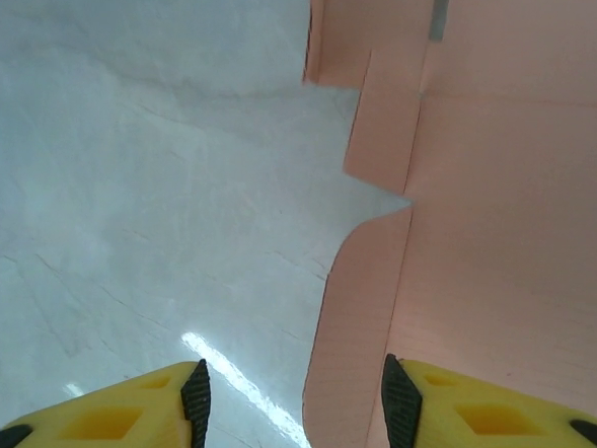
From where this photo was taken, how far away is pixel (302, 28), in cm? From the lens, pixel (302, 28) is about 16.4 centimeters away.
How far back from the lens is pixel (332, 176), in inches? Pixel (332, 176) lies at roughly 6.3 inches from the camera.
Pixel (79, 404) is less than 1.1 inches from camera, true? no
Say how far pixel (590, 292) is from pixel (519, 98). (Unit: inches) The Euclidean distance from pixel (590, 292) to pixel (519, 98) measures 2.7 inches.
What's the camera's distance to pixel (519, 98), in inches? Relative to the camera, pixel (519, 98) sits at a depth of 5.5 inches.
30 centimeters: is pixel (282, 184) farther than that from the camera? no
